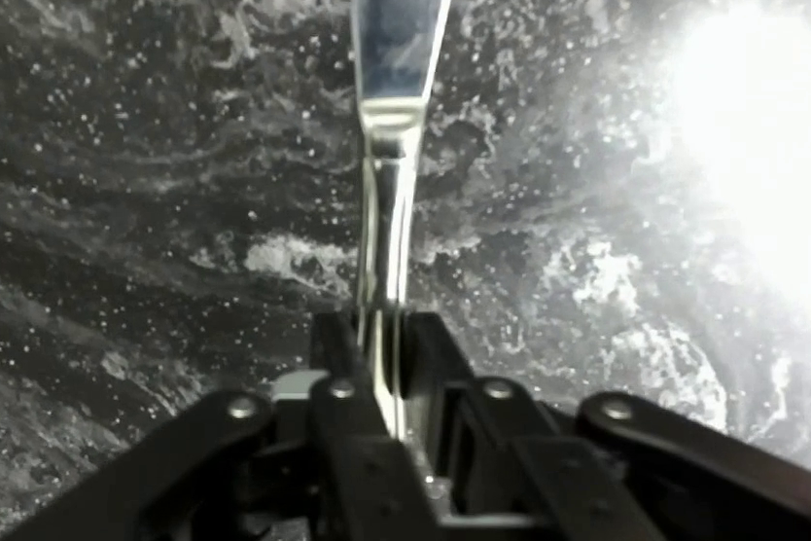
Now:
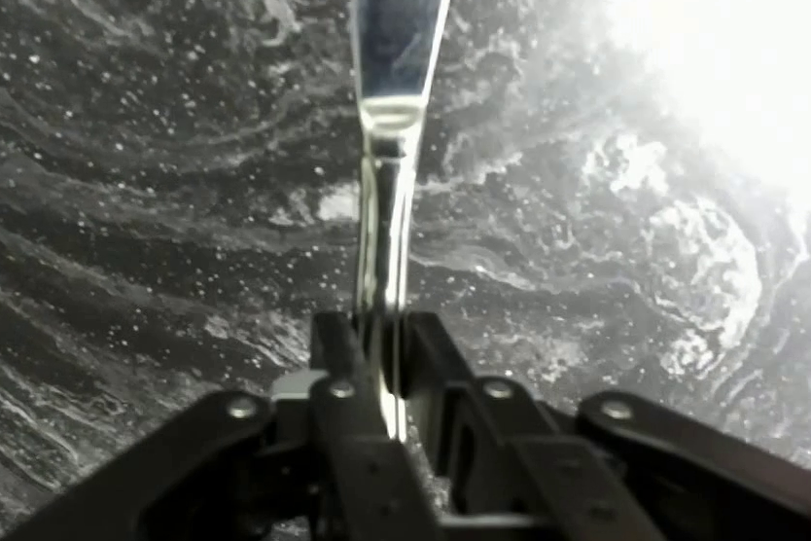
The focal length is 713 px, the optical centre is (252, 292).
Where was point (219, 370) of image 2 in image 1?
[110, 412]
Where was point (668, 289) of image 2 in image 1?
hidden
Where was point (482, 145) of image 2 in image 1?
[437, 221]
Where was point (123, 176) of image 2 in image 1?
[38, 180]
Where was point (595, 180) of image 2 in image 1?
[557, 284]
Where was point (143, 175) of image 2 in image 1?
[59, 183]
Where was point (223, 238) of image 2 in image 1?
[136, 269]
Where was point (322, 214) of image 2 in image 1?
[248, 263]
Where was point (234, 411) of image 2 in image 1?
on the gripper
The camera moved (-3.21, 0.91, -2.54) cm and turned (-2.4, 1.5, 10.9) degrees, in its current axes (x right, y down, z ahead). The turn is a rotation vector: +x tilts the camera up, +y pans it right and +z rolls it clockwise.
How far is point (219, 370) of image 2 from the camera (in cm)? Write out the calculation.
Same point in image 1: (110, 412)
Lens distortion: small
With the camera's turn undone = (110, 412) rotated by (2.4, -1.5, -10.9) degrees = (114, 409)
Disparity in x = 114 - 219 = -105 px
Pixels from centre = 114 - 252 = -138 px
Depth = (focal length · move right - pixels from centre · move ahead) / disparity = (713 · (-3.21) - (-138) · (-2.54)) / (-105) = (-2288.73 - 350.52) / (-105) = -2639.25 / (-105) = 25.1 cm
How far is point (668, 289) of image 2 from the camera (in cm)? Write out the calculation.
Same point in image 1: hidden, so can't triangulate
Depth ≈ 24.7 cm
